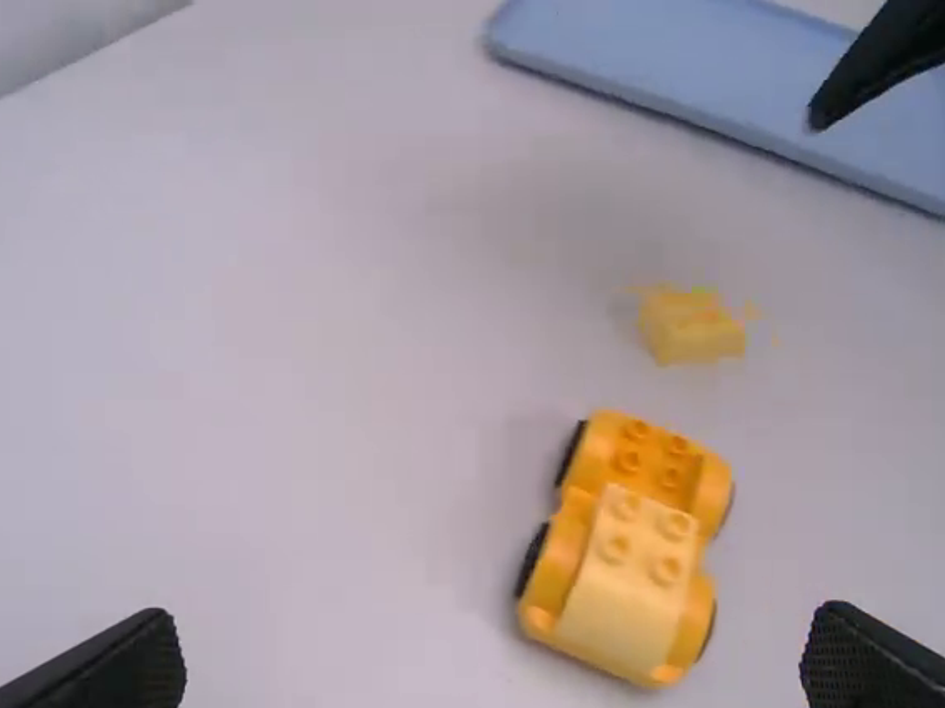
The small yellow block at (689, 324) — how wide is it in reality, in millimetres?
50 mm
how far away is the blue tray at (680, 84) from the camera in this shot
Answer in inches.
19.1 in
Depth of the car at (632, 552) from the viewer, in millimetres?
196 mm
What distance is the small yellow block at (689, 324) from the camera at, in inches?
11.7 in
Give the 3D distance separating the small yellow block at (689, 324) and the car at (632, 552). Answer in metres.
0.138 m
